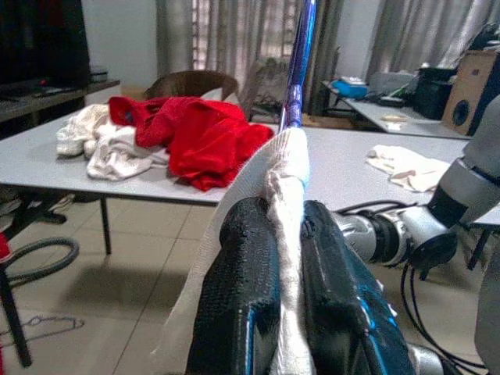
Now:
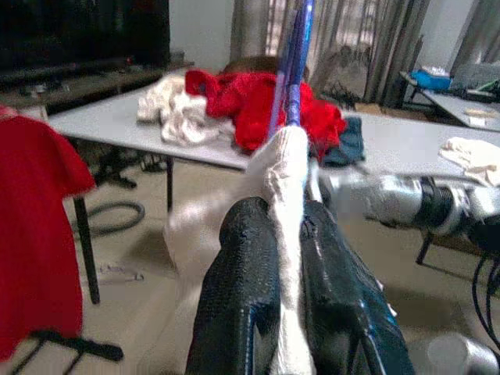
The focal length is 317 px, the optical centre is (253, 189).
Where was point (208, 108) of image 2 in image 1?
[137, 138]
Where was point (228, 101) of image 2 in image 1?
[159, 128]
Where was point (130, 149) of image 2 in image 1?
[51, 190]
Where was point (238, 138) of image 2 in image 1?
[173, 167]
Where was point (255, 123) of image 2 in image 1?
[190, 150]
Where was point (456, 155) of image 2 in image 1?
[381, 163]
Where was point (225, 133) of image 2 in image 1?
[159, 163]
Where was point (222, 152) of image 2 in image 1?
[157, 184]
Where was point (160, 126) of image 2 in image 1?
[85, 160]
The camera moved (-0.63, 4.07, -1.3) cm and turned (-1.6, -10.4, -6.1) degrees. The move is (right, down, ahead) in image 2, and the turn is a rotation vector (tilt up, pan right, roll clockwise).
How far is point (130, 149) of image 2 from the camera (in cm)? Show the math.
In image 1: (51, 190)
Lens distortion: small
Corrected for the turn = (51, 190) rotated by (1.6, 10.4, 6.1) degrees = (125, 165)
Disparity in y = 165 - 149 = 16 px
Pixels from centre = 165 - 189 = -24 px
Depth = (focal length * move down - pixels from centre * move ahead) / disparity = (317 * 4.07 - (-24) * (-1.3)) / 16 = (1290.19 - 31.2) / 16 = 1258.99 / 16 = 78.7 cm
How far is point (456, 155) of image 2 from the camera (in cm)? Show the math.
In image 1: (381, 163)
Lens distortion: small
Corrected for the turn = (381, 163) rotated by (1.6, 10.4, 6.1) degrees = (457, 169)
Disparity in y = 169 - 155 = 14 px
Pixels from centre = 169 - 189 = -20 px
Depth = (focal length * move down - pixels from centre * move ahead) / disparity = (317 * 4.07 - (-20) * (-1.3)) / 14 = (1290.19 - 26) / 14 = 1264.19 / 14 = 90.3 cm
